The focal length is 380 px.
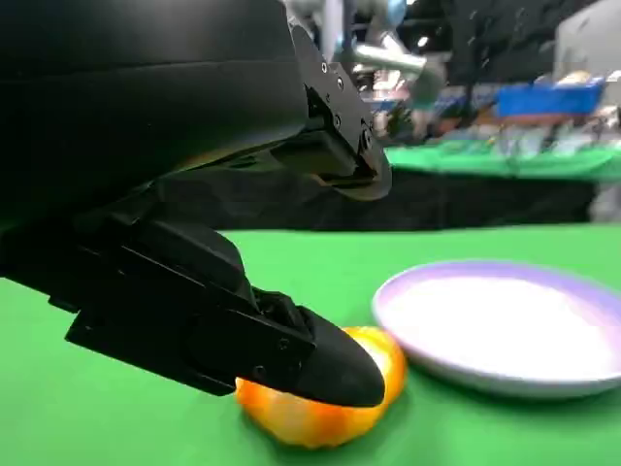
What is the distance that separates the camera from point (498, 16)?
2789 mm

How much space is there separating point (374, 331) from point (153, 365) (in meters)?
0.173

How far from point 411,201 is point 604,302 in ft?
2.182

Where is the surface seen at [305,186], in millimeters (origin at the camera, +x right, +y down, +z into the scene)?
(-27, -124, 995)

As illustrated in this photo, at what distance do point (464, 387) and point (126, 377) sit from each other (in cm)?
23.5

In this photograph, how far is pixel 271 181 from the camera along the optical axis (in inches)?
39.38

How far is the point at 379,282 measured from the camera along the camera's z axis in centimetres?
42.5

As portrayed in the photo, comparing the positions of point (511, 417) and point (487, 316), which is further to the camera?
point (487, 316)

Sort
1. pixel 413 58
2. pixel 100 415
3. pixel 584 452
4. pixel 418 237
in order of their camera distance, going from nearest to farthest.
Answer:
pixel 584 452
pixel 100 415
pixel 418 237
pixel 413 58

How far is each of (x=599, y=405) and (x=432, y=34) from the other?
3.591 metres

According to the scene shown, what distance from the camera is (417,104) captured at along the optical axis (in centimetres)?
159.9

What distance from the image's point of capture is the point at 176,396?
0.252 m

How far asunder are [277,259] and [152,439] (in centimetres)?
32.0

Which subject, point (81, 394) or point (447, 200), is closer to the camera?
point (81, 394)

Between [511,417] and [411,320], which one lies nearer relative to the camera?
[511,417]

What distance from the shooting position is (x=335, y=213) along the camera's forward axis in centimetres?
100.2

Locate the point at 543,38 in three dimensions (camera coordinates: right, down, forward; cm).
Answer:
(168.5, -145.5, 279.0)

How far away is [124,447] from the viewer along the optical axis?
0.212m

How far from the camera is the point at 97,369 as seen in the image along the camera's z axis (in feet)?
0.940

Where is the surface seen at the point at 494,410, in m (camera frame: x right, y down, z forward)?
(0.105, 0.104, 0.223)

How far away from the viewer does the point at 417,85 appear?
1.548 metres

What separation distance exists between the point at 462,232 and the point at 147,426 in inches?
20.26

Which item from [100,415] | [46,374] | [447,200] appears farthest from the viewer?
[447,200]
